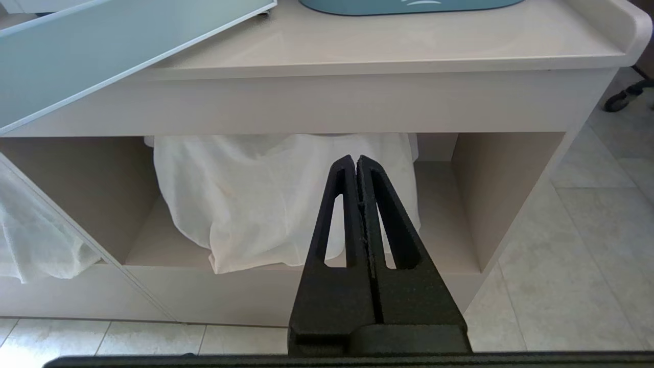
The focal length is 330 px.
Input: What's the range from the camera to point x=479, y=219 in millimetres? A rough figure will do. Leave out the unit.
Output: 713
Input: Can you tell how far point x=149, y=180 is from the camera in millimetres? A rough figure will do. Leave out the unit.
Output: 864
Input: What's the 3D distance point x=152, y=159 to point x=479, y=219 in millimetres? A rough figure will do. Leave out the unit.
Output: 825
Input: I'd like to know the distance between point x=176, y=252 and point x=149, y=180. Answer in millimetres. A rough figure will do. Leave out the unit.
Output: 220
Input: What's the depth of point x=152, y=159 in this frame in millimetres? A rough figure will do. Leave out the unit.
Output: 873
